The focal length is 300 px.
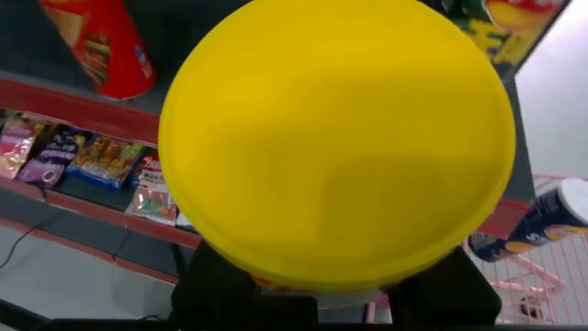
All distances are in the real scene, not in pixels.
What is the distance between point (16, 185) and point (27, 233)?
0.50 m

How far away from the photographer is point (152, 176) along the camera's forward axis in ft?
2.35

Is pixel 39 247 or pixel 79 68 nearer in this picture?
pixel 79 68

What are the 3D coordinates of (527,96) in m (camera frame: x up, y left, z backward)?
(0.411, -1.352, -1.709)

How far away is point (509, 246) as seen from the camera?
1.607ft

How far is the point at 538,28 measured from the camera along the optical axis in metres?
0.16

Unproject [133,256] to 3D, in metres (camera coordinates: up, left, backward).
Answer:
(-0.310, 0.548, -1.051)

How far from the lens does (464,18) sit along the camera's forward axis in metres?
0.18

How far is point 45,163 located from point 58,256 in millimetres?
561

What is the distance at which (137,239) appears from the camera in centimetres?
108.0

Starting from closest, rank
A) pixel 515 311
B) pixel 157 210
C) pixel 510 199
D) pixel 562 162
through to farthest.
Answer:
1. pixel 510 199
2. pixel 157 210
3. pixel 515 311
4. pixel 562 162

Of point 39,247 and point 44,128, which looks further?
point 39,247

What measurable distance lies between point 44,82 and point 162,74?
13.4 centimetres

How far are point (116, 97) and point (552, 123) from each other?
2038 mm

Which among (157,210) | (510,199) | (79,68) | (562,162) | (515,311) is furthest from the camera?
(562,162)

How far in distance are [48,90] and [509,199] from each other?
19.40 inches

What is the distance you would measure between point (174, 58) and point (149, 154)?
1.463 feet

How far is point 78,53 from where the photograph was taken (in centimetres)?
27.9

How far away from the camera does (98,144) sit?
2.546ft

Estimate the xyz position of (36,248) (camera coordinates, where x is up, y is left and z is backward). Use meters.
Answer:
(-0.307, 0.970, -1.153)

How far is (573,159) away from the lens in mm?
1472

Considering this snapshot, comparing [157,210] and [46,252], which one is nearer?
[157,210]

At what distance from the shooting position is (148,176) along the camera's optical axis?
0.72 meters
